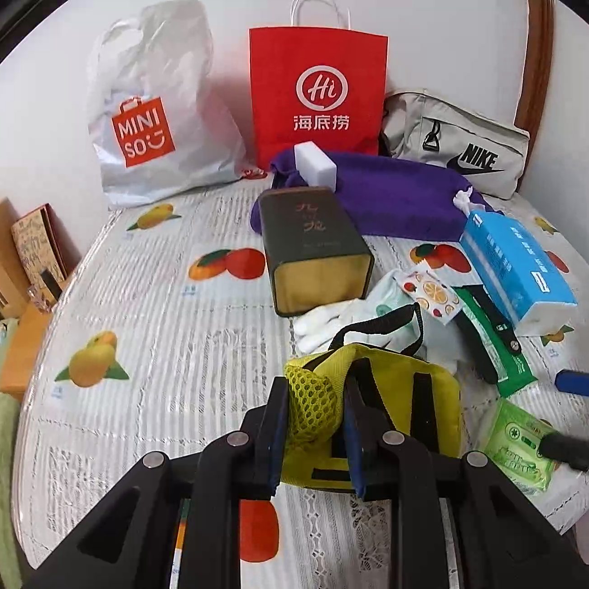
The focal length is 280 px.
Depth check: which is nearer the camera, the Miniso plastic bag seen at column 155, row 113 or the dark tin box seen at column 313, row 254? dark tin box
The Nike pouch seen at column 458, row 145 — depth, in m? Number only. 0.398
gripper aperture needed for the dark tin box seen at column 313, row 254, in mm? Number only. 78
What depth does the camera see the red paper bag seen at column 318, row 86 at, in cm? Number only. 33.9
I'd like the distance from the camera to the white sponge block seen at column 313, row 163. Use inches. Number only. 13.4
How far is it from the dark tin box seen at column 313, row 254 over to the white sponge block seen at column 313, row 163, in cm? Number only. 21.3
